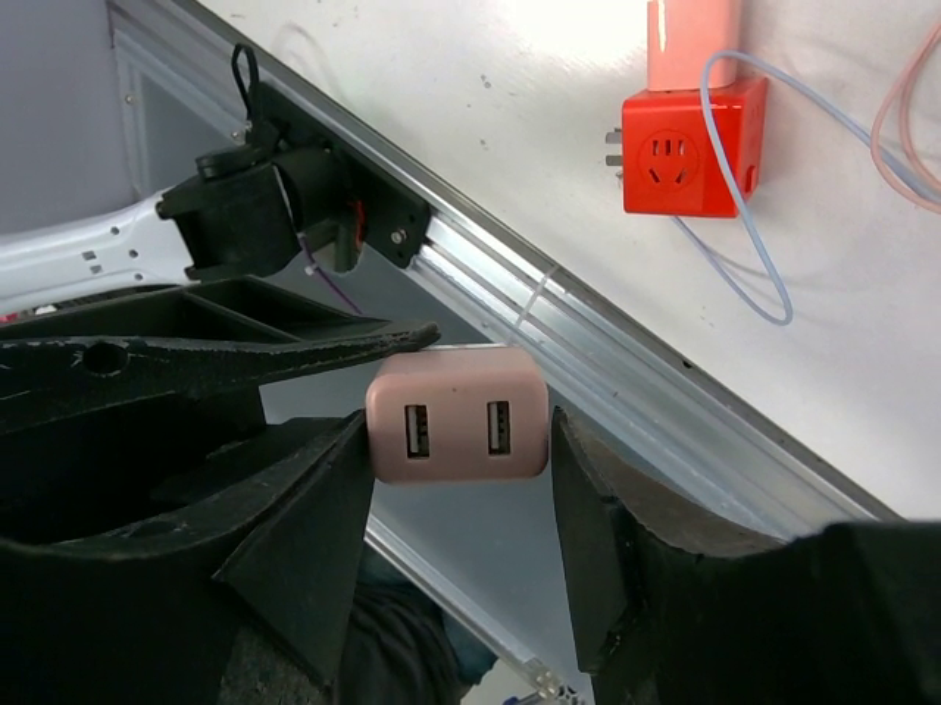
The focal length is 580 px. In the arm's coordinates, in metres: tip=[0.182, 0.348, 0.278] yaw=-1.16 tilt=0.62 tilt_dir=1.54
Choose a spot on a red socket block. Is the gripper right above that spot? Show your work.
Red socket block: pixel (671, 165)
Going straight down, the gripper lands at: (461, 421)
Offset right in the picture ≈ -0.016 m, ignoring height (the point only appears right of the landing spot because of the viewpoint)
Offset up in the picture ≈ 0.008 m
Picture right, in the arm's axes = (cos(yaw), sin(yaw)) = (cos(-1.16), sin(-1.16)) = (0.399, -0.917)
Picture up, in the arm's axes = (-sin(yaw), cos(yaw)) = (0.917, 0.399)
Move = offset right × picture right + offset up × picture up = -0.016 × (0.399, -0.917) + 0.008 × (0.917, 0.399) = (0.001, 0.018) m
Target = tip + move = (0.182, 0.348) + (0.001, 0.018) = (0.183, 0.366) m
Length of the move = √(0.001² + 0.018²) = 0.018 m
Lined up (within 0.02 m)? 0.018 < 0.02, so yes
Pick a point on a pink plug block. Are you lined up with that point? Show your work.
Pink plug block: pixel (687, 30)
Going straight down, the gripper lands at: (461, 421)
Offset right in the picture ≈ -0.026 m, ignoring height (the point only appears right of the landing spot because of the viewpoint)
Offset up in the picture ≈ 0.066 m
Picture right, in the arm's axes = (cos(yaw), sin(yaw)) = (cos(-1.16), sin(-1.16)) = (0.399, -0.917)
Picture up, in the arm's axes = (-sin(yaw), cos(yaw)) = (0.917, 0.399)
Move = offset right × picture right + offset up × picture up = -0.026 × (0.399, -0.917) + 0.066 × (0.917, 0.399) = (0.050, 0.050) m
Target = tip + move = (0.182, 0.348) + (0.050, 0.050) = (0.232, 0.398) m
Length of the move = √(0.050² + 0.050²) = 0.071 m
Lined up (within 0.02 m)? 0.071 ≥ 0.02, so no
